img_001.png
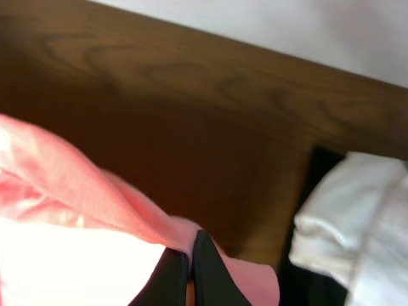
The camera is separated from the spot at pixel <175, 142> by 447 millimeters.
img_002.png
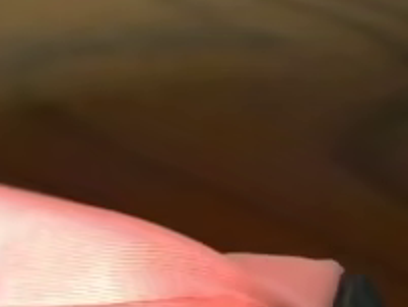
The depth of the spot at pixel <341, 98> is 234 millimeters.
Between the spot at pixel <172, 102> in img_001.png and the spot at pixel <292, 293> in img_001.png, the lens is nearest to the spot at pixel <292, 293> in img_001.png.
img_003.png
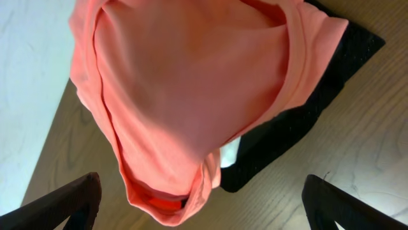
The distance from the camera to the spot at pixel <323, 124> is 269 millimeters.
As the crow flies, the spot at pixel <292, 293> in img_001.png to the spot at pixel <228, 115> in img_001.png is 272 millimeters.
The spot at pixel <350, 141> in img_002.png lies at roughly 232 millimeters from the camera.
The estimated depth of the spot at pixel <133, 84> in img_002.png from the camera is 251 millimeters.
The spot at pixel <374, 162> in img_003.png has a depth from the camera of 252 millimeters.
